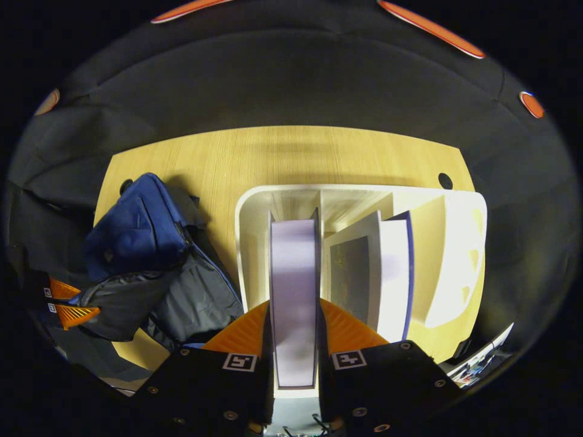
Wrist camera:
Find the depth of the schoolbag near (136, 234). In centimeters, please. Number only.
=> 25.1
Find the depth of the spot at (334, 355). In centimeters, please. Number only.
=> 6.5
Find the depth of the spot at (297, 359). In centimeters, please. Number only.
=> 10.4
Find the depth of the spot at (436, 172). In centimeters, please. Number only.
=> 38.9
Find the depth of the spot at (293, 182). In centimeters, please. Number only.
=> 38.3
